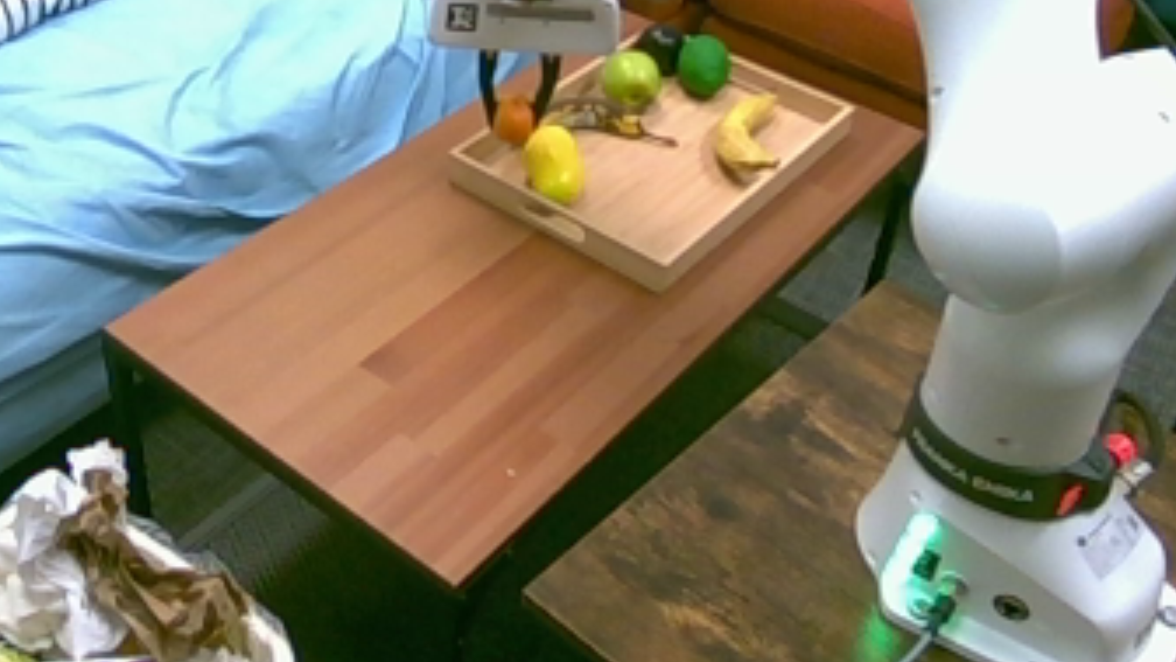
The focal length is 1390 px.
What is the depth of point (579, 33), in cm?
142.5
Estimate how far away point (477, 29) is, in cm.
143.2
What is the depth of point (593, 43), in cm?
142.9
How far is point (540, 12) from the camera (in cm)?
141.9
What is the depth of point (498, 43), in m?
1.44
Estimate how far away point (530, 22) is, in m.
1.42
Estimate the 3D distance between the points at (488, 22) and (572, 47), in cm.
9.0
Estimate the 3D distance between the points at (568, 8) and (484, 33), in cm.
8.9
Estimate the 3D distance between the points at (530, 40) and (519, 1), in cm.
5.1
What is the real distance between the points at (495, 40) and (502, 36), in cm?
0.8
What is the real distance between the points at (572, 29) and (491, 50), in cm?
8.7
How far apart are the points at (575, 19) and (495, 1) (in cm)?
8.4
